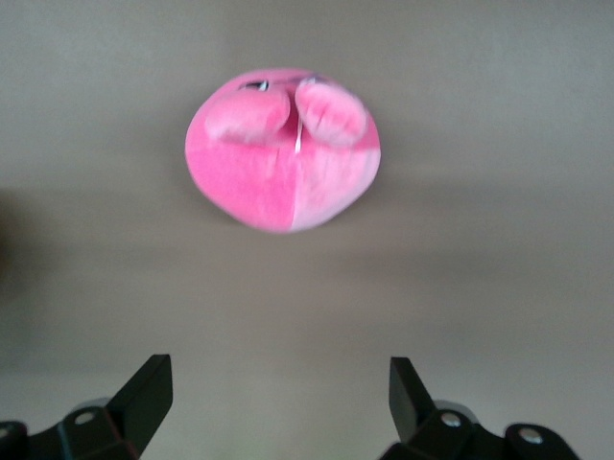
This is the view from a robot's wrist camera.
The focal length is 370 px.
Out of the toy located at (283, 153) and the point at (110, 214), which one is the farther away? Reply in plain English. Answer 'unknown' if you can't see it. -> The point at (110, 214) lies farther out.
